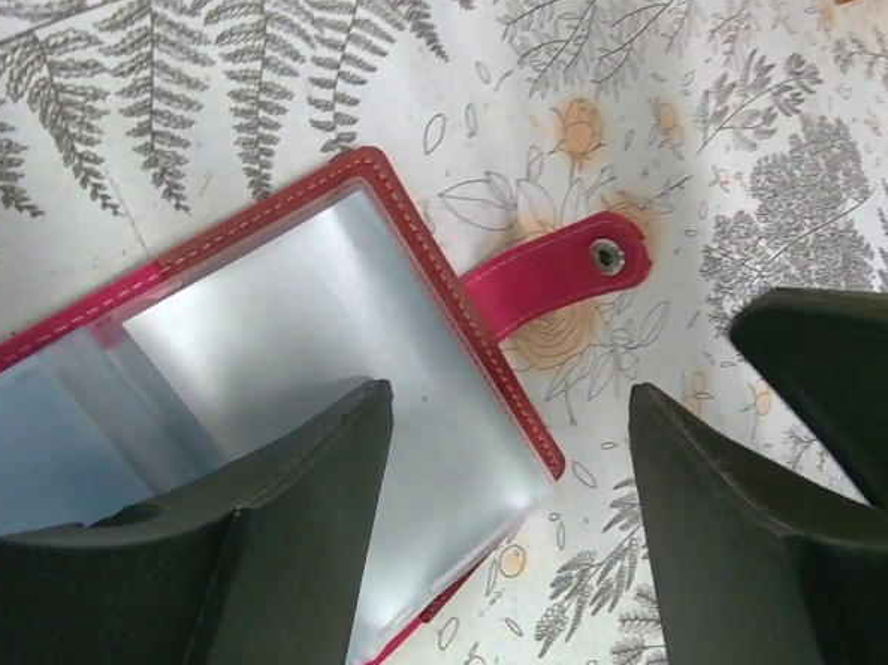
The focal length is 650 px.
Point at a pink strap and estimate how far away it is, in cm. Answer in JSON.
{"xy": [546, 275], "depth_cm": 17.6}
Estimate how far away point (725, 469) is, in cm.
9.1
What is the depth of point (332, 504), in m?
0.099
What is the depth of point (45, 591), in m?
0.044
